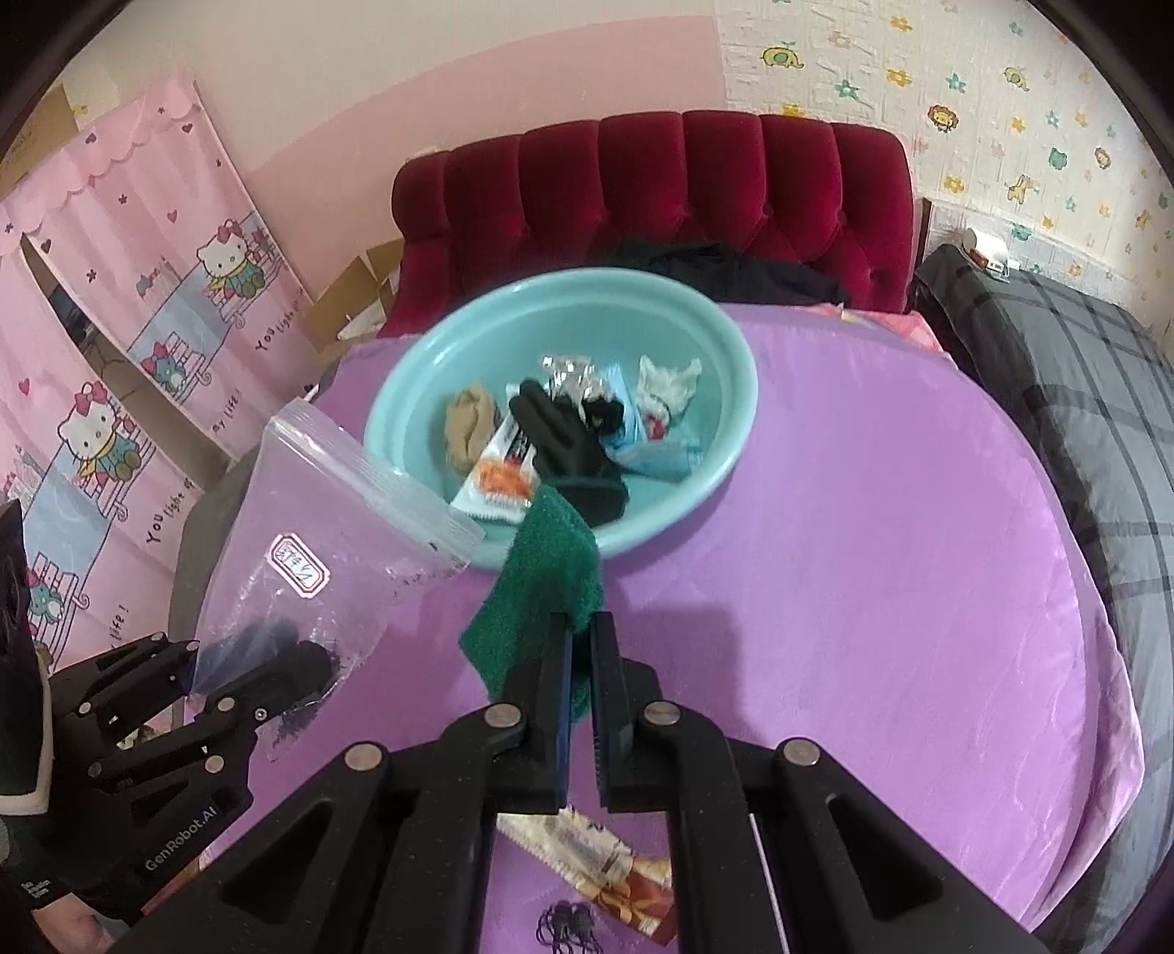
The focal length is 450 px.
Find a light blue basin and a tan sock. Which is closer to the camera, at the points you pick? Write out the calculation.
Light blue basin: at (720, 352), depth ~ 28.5 cm
Tan sock: at (469, 425), depth ~ 32.7 cm
Compare the depths: 28.5 < 32.7
Answer: light blue basin
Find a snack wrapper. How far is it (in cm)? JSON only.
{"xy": [602, 859], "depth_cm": 18.6}
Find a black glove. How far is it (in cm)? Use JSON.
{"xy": [565, 448], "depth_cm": 31.3}
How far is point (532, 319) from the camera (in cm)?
37.1
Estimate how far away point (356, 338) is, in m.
1.007
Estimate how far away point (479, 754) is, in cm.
6.7
